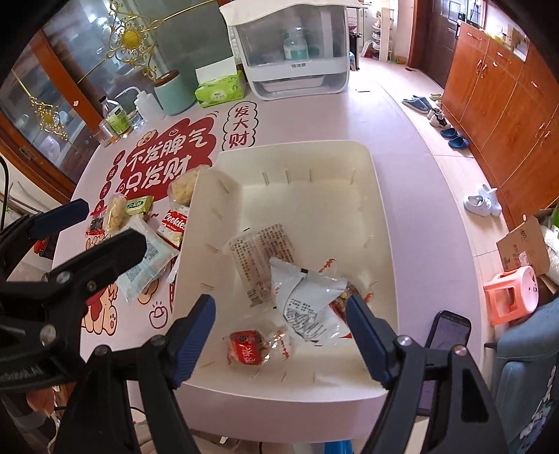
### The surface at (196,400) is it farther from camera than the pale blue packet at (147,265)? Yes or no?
No

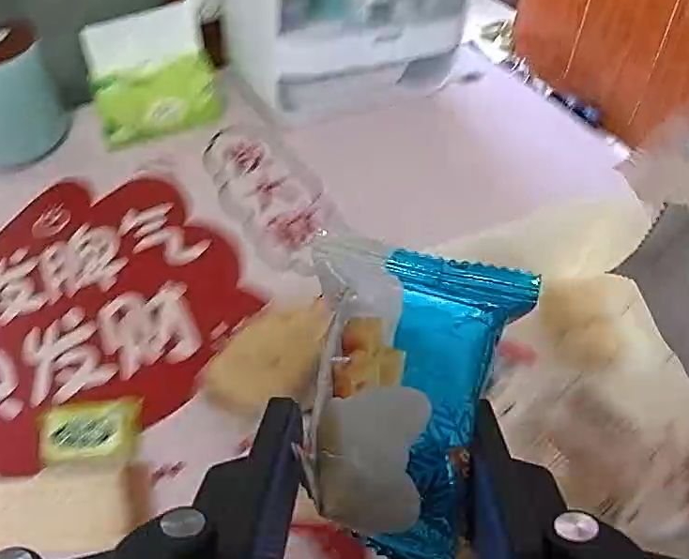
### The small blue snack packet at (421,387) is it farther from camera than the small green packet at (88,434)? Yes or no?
No

